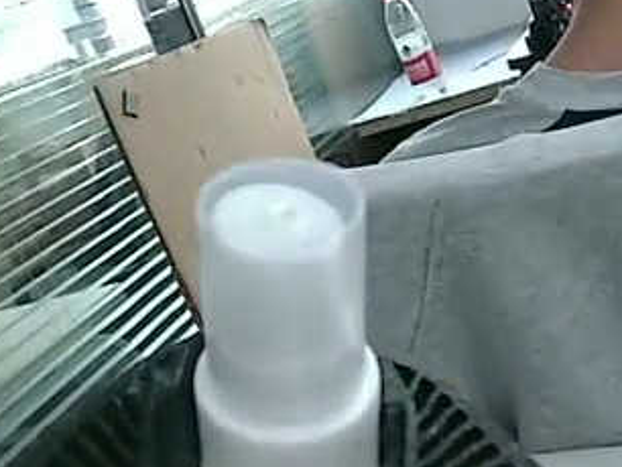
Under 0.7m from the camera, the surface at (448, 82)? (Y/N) N
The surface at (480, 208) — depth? approximately 0.46m
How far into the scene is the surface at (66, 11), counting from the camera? approximately 1.13m
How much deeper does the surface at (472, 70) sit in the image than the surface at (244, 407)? approximately 1.58m
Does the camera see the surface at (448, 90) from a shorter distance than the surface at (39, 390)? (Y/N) N
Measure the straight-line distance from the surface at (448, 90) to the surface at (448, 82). approximately 0.07m
